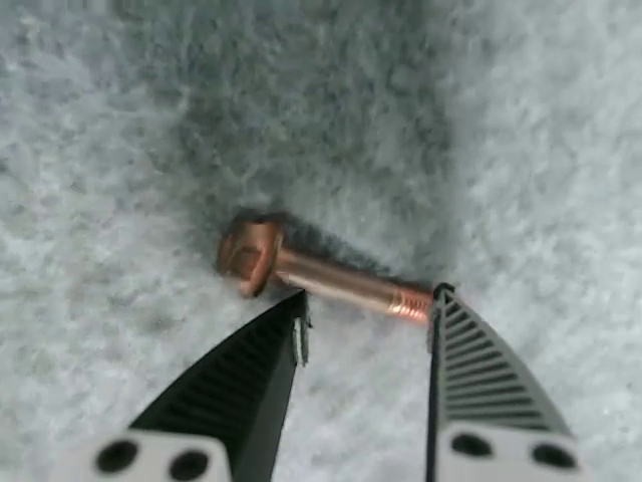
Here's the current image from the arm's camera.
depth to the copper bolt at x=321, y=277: 12 centimeters.
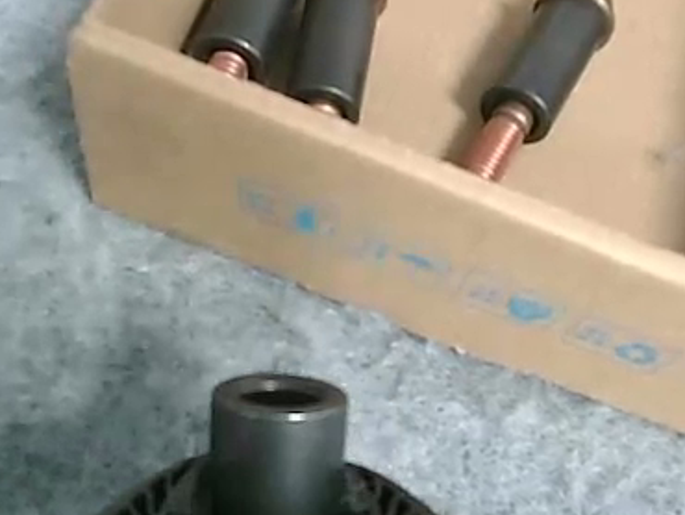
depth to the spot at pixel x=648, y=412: 17 centimeters.
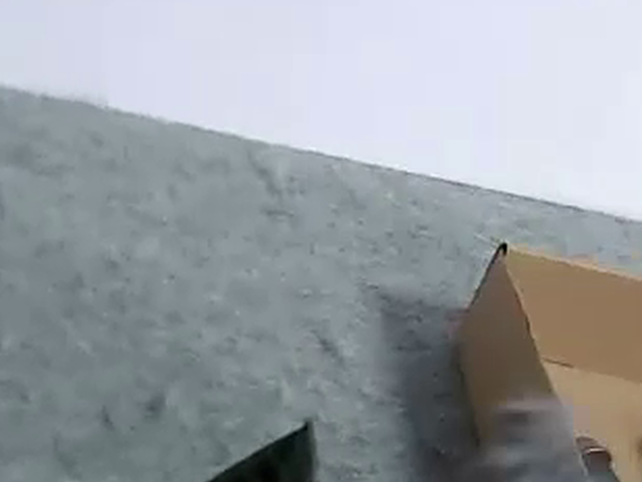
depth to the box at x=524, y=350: 31 centimeters.
